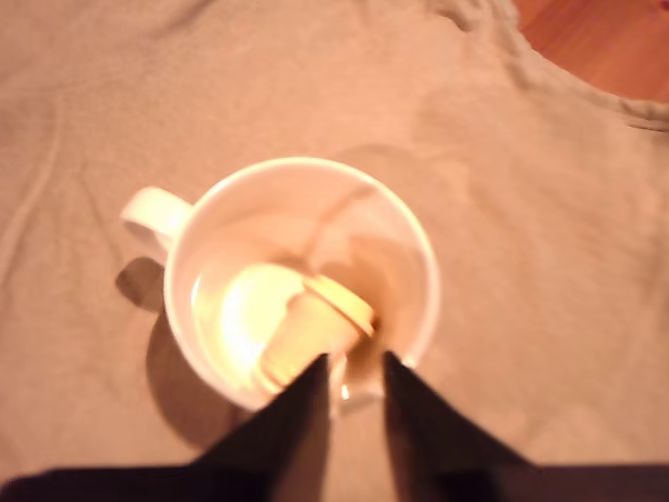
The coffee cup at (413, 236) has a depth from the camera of 16.1 cm.
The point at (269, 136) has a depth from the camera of 25.6 cm.
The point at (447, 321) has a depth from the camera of 23.5 cm.
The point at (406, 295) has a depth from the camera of 16.1 cm.
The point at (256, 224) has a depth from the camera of 17.8 cm.
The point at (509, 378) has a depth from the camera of 22.9 cm.
